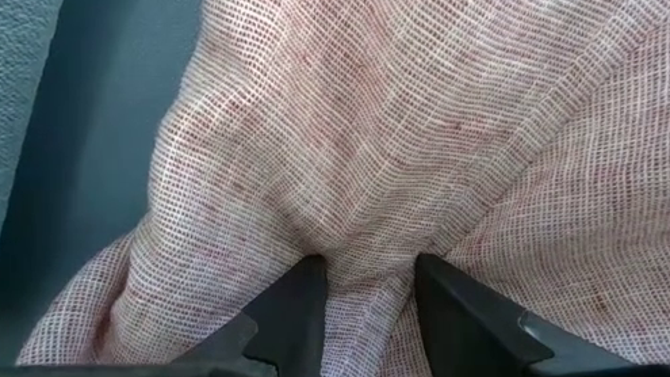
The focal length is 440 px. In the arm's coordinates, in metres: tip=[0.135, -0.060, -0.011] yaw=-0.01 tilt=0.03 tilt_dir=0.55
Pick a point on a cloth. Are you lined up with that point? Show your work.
Cloth: pixel (478, 109)
Going straight down, the gripper lands at: (367, 277)
Offset right in the picture: about 0.021 m
Offset up in the picture: about 0.042 m
Picture right, in the arm's axes = (cos(yaw), sin(yaw)) = (cos(-0.01), sin(-0.01)) = (1.000, -0.010)
Picture up, in the arm's axes = (-sin(yaw), cos(yaw)) = (0.010, 1.000)
Move = offset right * picture right + offset up * picture up = 0.021 * (1.000, -0.010) + 0.042 * (0.010, 1.000) = (0.021, 0.042) m
Target = tip + move = (0.135, -0.060) + (0.021, 0.042) = (0.156, -0.018) m
Length of the move = sqrt(0.021^2 + 0.042^2) = 0.047 m
Lined up (within 0.02 m)? 0.047 >= 0.02, so no
